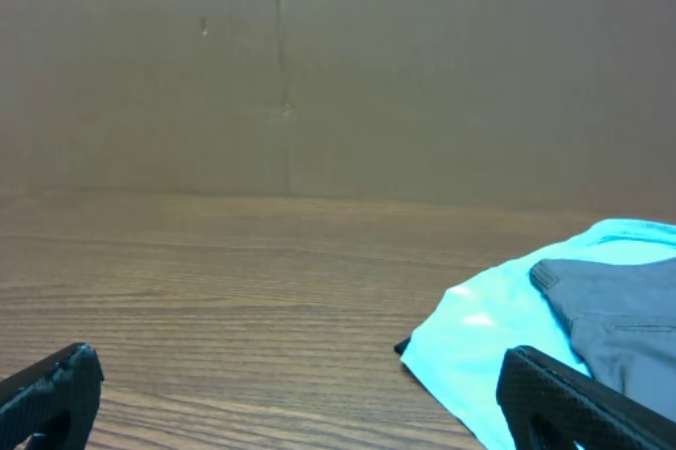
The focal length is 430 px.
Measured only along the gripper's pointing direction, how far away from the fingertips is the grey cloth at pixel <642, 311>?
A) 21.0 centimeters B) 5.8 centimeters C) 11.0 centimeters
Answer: A)
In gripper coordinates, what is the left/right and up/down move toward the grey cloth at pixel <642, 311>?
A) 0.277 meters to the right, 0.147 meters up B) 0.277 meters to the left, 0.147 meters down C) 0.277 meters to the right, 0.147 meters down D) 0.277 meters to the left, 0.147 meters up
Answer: C)
